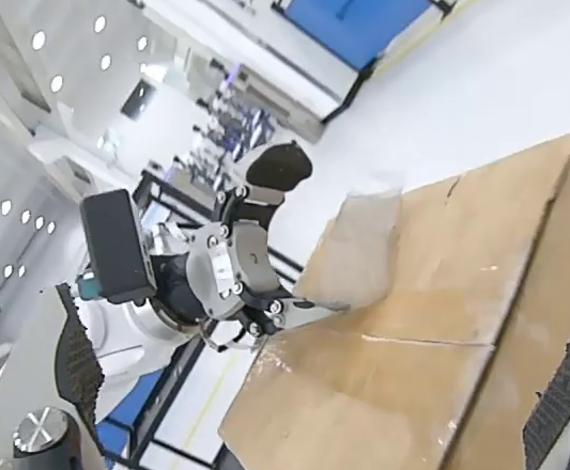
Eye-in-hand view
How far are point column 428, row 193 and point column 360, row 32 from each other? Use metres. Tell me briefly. Roughly 4.61 meters in a straight line.
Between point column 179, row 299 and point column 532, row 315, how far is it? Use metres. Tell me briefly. The distance is about 0.28 meters.
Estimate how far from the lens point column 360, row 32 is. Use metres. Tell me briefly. The depth is 4.59 meters.
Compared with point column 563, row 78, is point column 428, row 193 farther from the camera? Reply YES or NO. NO
